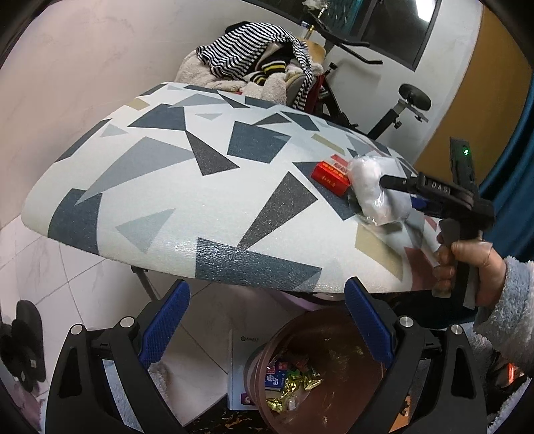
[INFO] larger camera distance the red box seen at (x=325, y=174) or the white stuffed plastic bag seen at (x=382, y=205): the red box
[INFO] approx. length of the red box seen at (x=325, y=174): 0.057 m
